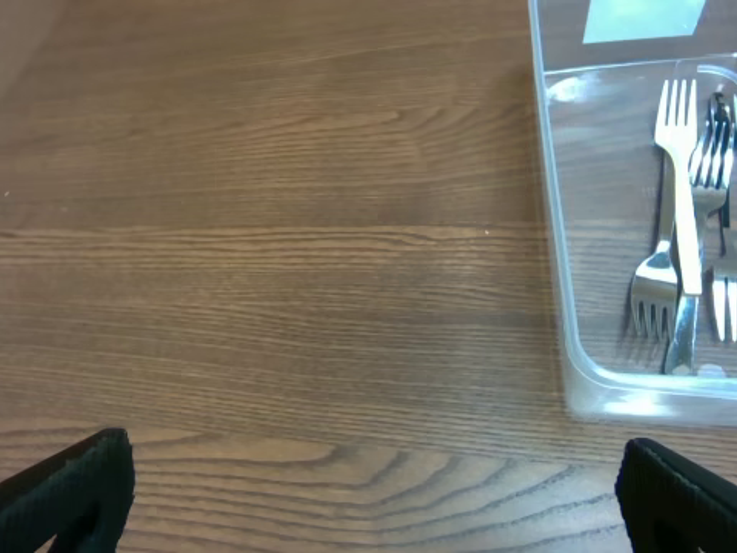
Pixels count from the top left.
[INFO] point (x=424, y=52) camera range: 46 centimeters.
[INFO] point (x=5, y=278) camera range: 43 centimeters.
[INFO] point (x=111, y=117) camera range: 51 centimeters.
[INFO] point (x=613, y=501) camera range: 25 centimeters.
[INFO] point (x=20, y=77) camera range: 59 centimeters.
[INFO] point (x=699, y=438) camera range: 26 centimeters.
